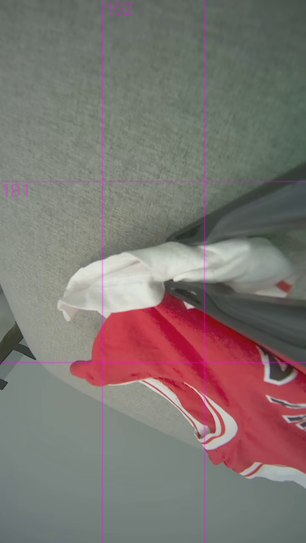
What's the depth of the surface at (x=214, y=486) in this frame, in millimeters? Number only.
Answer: 502
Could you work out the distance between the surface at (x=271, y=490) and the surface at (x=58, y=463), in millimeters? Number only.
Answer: 554
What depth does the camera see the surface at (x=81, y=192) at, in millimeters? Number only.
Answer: 117
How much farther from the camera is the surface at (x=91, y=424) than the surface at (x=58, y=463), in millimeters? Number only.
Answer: 69
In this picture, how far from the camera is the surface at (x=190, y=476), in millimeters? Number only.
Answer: 504
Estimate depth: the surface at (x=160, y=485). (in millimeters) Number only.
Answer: 475
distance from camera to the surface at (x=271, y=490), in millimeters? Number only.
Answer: 518
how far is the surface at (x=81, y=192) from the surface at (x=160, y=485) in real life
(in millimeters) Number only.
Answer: 662
